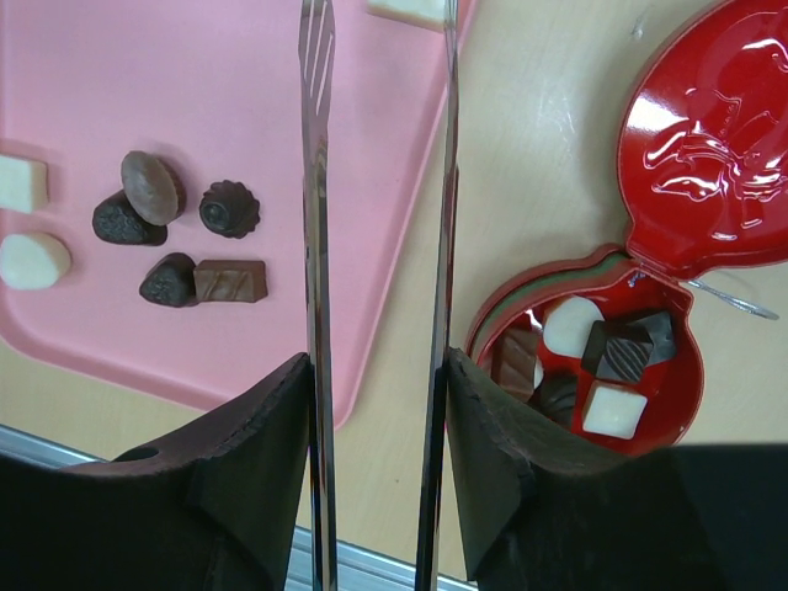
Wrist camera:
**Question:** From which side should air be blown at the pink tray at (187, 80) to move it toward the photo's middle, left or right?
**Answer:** left

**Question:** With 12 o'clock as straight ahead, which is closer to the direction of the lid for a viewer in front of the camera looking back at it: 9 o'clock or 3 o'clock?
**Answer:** 9 o'clock

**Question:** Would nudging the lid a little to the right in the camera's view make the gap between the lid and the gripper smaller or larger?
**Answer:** larger

